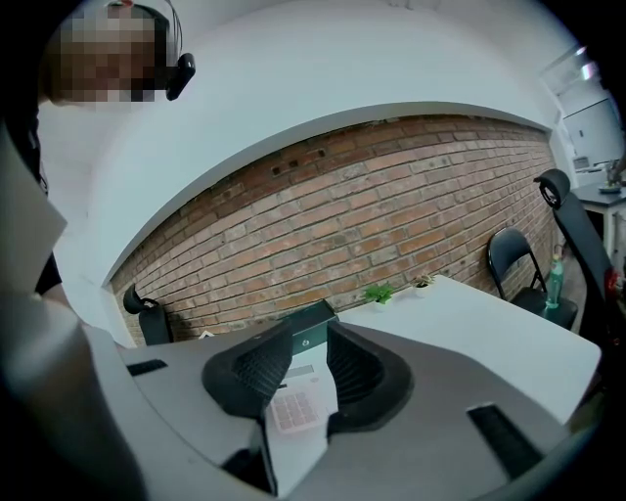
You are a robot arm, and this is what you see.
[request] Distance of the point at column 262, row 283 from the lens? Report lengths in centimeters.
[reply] The point at column 262, row 283 sits about 62.4 centimeters away.
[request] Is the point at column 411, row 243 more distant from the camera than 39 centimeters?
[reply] yes
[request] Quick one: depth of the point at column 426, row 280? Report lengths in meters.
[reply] The camera is 0.425 meters from the point at column 426, row 280.
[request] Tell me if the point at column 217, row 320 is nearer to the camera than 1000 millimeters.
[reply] yes
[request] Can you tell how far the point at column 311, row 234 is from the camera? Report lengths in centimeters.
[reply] The point at column 311, row 234 sits about 58.6 centimeters away.
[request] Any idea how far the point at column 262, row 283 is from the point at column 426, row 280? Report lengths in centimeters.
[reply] Straight line: 64.4 centimeters.
